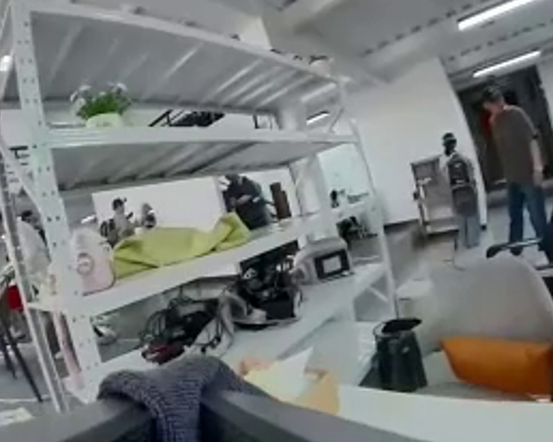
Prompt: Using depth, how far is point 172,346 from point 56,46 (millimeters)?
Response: around 1122 millimeters

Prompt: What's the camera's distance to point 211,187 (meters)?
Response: around 4.61 meters

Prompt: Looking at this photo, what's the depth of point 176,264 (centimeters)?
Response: around 98 centimeters

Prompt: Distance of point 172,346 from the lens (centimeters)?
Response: around 103 centimeters

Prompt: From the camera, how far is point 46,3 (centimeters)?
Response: around 67 centimeters

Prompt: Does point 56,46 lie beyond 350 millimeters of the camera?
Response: yes

